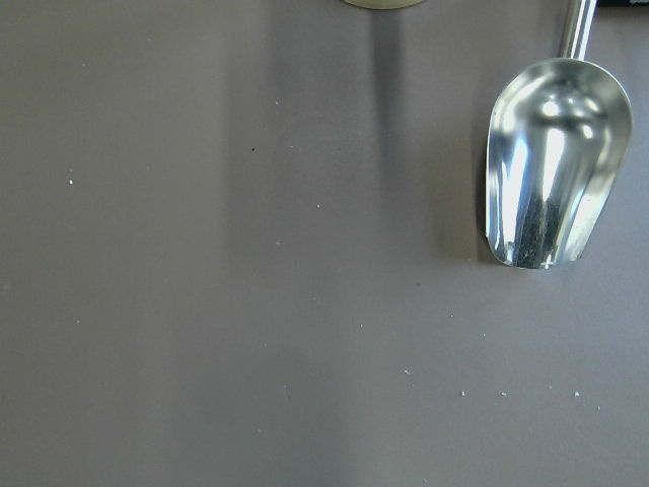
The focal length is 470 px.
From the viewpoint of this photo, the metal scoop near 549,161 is three hundred thirty-seven millimetres away.
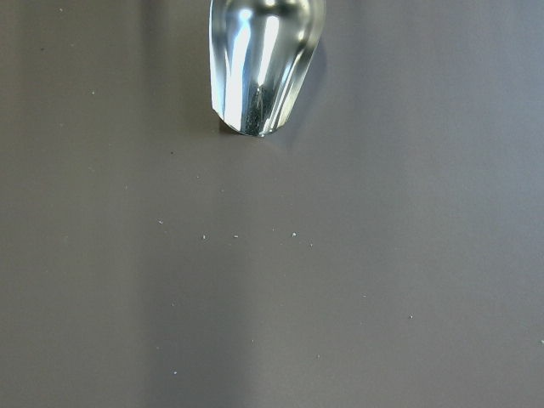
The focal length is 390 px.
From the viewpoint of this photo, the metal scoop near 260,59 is three hundred thirty-seven millimetres away.
